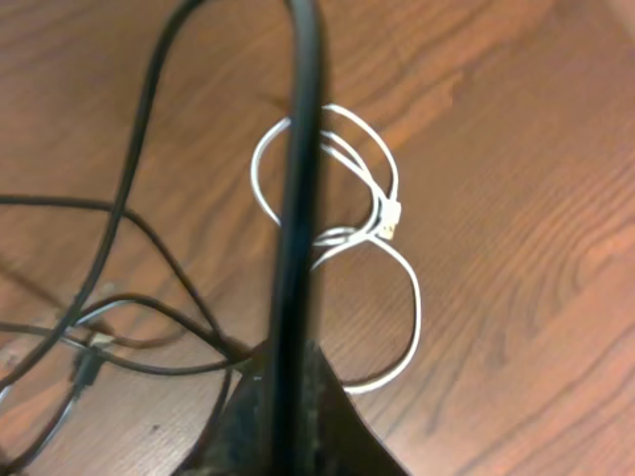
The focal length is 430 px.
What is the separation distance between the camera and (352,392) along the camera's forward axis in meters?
0.302

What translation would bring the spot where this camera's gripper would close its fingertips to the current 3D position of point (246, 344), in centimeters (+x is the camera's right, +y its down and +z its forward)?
(-4.0, 3.8, 19.4)

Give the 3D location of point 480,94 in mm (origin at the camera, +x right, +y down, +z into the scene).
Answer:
(129, -115, 353)

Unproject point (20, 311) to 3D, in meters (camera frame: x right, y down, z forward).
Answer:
(-0.188, 0.047, 0.254)

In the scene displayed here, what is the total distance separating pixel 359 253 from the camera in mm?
314

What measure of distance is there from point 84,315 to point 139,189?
0.090 metres

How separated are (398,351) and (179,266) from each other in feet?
0.546

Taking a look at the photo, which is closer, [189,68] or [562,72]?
[189,68]

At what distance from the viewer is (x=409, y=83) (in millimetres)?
338

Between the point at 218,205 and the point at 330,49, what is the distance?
146 millimetres

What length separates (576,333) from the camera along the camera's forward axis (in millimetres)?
353

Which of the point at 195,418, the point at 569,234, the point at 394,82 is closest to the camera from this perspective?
the point at 195,418

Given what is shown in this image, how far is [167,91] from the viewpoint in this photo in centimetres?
29.1

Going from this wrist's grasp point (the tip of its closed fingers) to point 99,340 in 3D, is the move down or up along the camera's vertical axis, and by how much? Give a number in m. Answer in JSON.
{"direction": "down", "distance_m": 0.032}

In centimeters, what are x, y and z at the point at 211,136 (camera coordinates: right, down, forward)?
(-7.5, -7.1, 29.6)

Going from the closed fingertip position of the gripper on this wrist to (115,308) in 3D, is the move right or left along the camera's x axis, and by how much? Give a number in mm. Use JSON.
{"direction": "left", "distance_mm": 123}

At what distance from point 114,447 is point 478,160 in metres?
0.330

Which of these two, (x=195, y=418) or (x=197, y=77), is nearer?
(x=195, y=418)

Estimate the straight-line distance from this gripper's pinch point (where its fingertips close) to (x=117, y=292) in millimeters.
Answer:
214

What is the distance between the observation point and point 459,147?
34.3 centimetres

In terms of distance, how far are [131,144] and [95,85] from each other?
0.048 meters

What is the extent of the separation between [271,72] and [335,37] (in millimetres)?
58

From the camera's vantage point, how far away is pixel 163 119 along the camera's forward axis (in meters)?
0.289

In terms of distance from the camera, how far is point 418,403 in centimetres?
31.5

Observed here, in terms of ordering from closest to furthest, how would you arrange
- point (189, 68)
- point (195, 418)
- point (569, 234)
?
1. point (195, 418)
2. point (189, 68)
3. point (569, 234)

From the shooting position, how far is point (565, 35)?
38.0cm
